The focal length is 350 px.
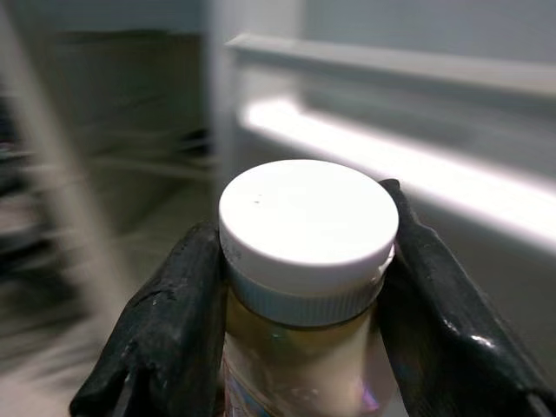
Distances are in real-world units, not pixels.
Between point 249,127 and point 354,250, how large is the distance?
184 millimetres

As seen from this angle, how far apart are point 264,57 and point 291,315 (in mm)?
182

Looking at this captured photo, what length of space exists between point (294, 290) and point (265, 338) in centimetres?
1.7

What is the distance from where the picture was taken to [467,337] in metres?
0.055

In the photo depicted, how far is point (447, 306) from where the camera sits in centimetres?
5.8

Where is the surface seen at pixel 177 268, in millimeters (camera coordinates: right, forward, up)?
(-19, 67, -12)

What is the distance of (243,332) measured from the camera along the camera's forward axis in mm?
78

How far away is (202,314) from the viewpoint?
62mm

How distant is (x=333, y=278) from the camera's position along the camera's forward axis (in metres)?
0.062

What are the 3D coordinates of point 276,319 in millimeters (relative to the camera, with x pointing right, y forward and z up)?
(0, 70, -23)

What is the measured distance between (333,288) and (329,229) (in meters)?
0.011

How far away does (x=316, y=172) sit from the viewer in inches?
3.39

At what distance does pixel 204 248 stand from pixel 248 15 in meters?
0.226

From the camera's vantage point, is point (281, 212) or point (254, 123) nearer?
point (281, 212)

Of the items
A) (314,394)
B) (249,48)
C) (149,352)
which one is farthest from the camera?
(249,48)

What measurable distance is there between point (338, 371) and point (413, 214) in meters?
0.039

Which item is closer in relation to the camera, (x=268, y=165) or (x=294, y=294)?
(x=294, y=294)

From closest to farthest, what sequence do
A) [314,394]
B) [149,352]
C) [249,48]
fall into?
[149,352], [314,394], [249,48]

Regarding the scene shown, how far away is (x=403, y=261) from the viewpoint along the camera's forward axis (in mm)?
68

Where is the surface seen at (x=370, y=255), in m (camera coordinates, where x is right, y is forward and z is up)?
(0.017, 0.063, -0.009)

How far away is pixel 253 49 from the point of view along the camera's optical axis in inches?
8.34

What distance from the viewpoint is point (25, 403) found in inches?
34.72

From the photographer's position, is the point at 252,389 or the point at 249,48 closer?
the point at 252,389
